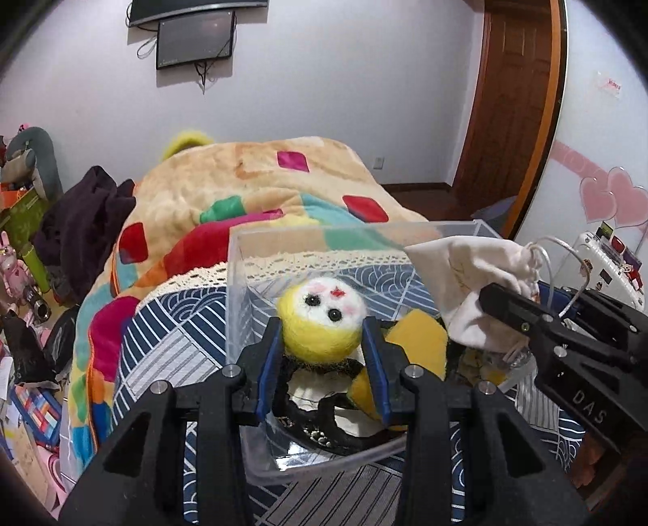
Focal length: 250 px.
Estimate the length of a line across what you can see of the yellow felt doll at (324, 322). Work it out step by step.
True size ~ 4.4 cm
Endpoints: (315, 278), (333, 364)
Size in pixels = sqrt((333 - 315)**2 + (364 - 278)**2) = 88 px
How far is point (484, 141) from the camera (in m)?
1.55
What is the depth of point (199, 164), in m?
0.55
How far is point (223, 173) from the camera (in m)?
0.55
